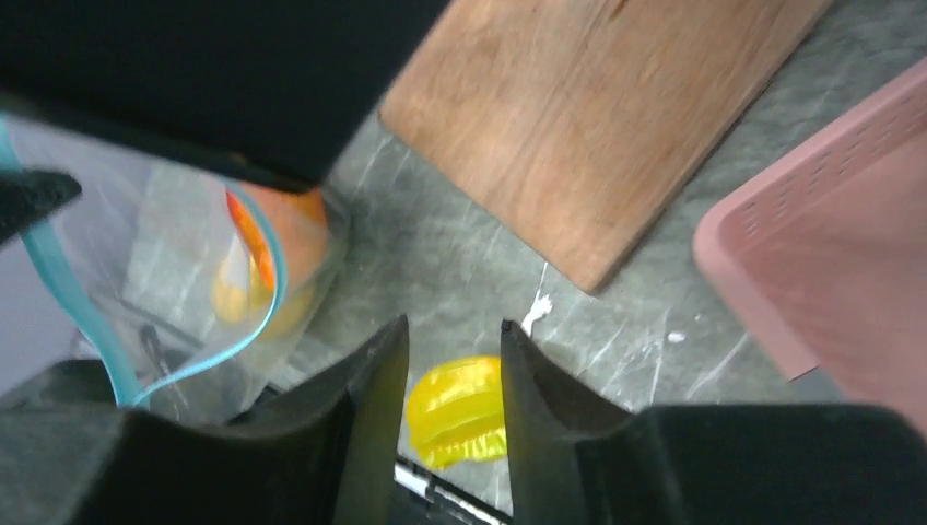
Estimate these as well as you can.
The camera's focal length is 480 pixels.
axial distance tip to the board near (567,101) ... 18.1 centimeters.
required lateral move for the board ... Right.
